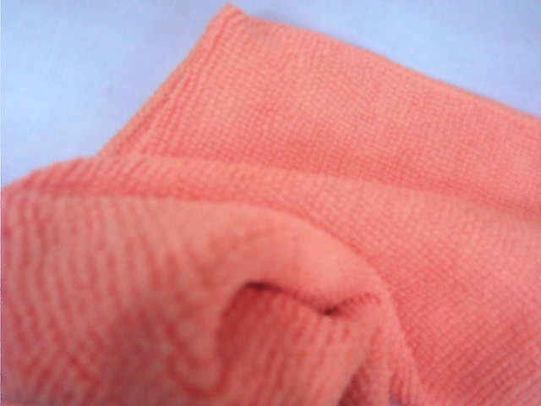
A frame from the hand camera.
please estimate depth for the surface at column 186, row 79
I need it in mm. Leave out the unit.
114
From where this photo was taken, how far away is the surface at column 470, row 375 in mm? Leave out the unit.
109
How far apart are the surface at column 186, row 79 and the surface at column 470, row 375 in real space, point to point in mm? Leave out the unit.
118
